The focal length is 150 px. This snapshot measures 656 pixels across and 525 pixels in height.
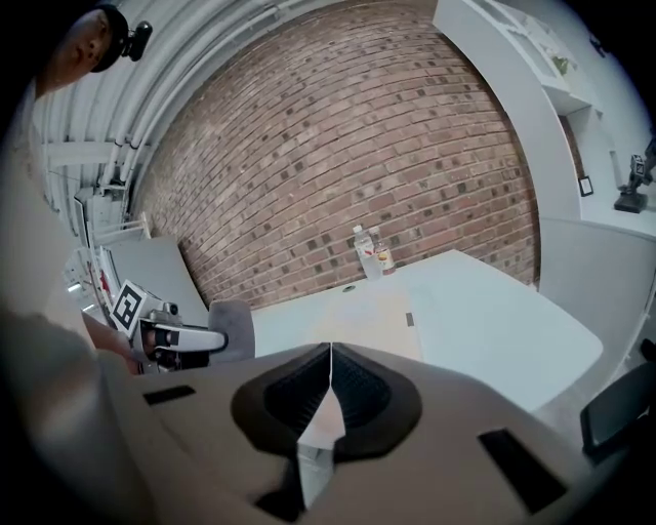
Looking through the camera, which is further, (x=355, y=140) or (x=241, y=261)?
(x=241, y=261)

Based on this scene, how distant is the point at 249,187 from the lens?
716mm

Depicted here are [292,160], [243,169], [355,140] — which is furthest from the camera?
[243,169]

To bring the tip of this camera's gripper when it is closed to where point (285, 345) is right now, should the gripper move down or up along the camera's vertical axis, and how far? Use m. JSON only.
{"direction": "down", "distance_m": 0.193}

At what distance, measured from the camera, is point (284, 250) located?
30.23 inches

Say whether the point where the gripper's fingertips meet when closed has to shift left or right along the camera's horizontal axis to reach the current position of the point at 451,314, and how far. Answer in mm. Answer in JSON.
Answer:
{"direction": "right", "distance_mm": 269}

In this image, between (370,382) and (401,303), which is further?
(401,303)

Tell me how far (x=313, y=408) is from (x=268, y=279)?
0.83m

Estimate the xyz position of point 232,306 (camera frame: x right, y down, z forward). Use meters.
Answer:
(-0.146, 0.061, 0.206)

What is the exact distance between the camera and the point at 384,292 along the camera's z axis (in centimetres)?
49.8

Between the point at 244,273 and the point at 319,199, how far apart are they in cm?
62.0

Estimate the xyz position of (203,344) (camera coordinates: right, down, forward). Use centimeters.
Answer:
(-16.6, 10.4, 15.7)

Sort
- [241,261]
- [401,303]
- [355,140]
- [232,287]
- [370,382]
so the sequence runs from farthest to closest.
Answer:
[232,287] > [241,261] > [355,140] > [401,303] > [370,382]

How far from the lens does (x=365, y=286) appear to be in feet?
1.99

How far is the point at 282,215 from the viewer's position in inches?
28.34

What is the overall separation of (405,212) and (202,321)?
1.43 m

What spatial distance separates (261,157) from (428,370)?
934mm

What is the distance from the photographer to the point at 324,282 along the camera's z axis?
0.77m

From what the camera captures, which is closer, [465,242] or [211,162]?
[465,242]

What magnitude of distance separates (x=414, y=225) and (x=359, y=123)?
1.658 feet

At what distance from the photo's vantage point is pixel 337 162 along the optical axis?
597mm

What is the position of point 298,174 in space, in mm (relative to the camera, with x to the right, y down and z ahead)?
(-143, -416, 648)

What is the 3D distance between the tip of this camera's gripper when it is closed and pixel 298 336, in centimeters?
39.8

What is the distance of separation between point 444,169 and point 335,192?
483mm

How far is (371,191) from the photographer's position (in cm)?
60.3

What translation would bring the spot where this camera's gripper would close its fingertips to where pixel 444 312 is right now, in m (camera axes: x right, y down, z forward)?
(0.263, 0.053, 0.187)

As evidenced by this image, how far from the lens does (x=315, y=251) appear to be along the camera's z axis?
0.73 meters
